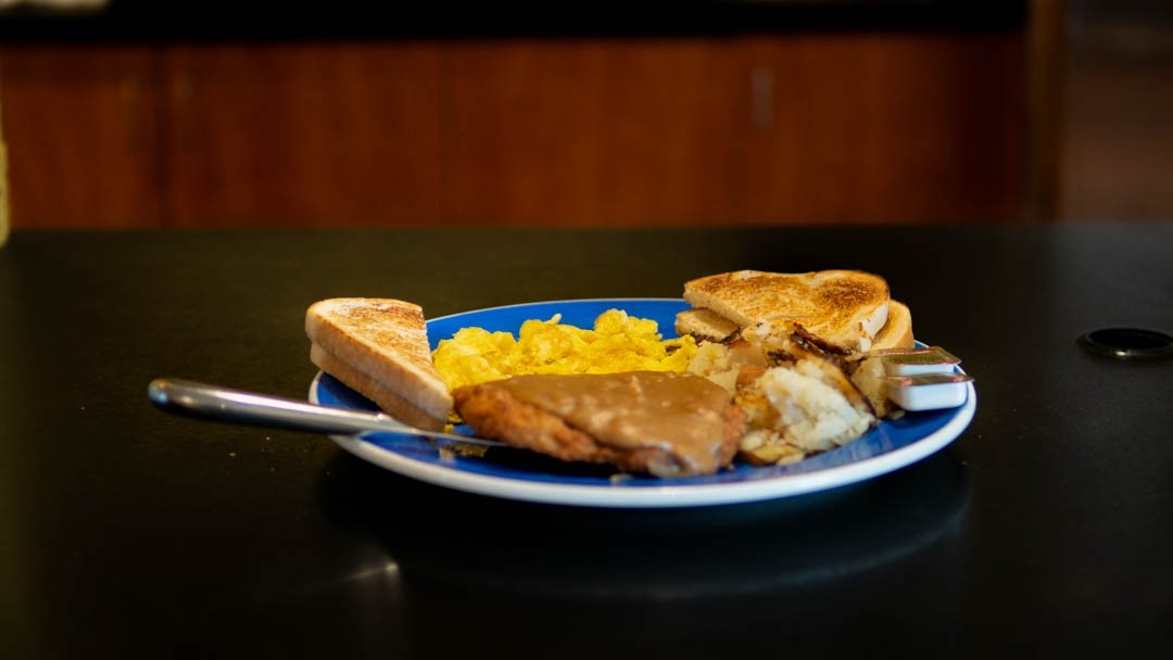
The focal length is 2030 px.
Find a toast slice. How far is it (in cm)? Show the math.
Pixel: (802, 303)
Endpoints: (684, 289), (885, 312)
Size in the image = sqrt((885 - 684)^2 + (312 - 289)^2) = 202 px
Real size: about 10.9 cm
Distance = focal length * real size / size in the image = 2030 * 10.9 / 202 = 109.5 cm
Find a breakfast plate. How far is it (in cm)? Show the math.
Pixel: (605, 481)
Endpoints: (310, 396), (948, 443)
Size in the image = sqrt((948 - 310)^2 + (443 - 396)^2) = 640 px
Real size: about 25.9 cm
Distance = focal length * real size / size in the image = 2030 * 25.9 / 640 = 82.2 cm
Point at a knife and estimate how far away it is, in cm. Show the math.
Pixel: (284, 413)
Endpoints: (147, 392), (502, 444)
Size in the image = sqrt((502 - 147)^2 + (444 - 392)^2) = 359 px
Real size: about 14.6 cm
Distance = focal length * real size / size in the image = 2030 * 14.6 / 359 = 82.6 cm
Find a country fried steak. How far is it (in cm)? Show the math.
Pixel: (610, 419)
Endpoints: (455, 405), (744, 430)
Size in the image = sqrt((744 - 455)^2 + (430 - 405)^2) = 290 px
Real size: about 11.8 cm
Distance = focal length * real size / size in the image = 2030 * 11.8 / 290 = 82.6 cm
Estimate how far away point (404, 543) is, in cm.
80.4
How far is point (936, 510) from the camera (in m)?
0.834
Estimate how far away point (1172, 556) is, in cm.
78.9
